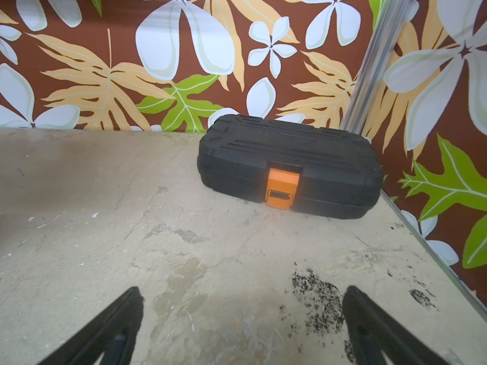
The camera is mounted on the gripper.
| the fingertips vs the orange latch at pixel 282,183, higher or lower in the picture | lower |
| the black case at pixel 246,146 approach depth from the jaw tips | 20.7 centimeters |
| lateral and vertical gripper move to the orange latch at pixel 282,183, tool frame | 4.8 centimeters to the right, 2.6 centimeters down |
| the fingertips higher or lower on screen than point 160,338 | higher |
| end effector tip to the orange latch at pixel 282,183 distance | 17.2 centimeters |
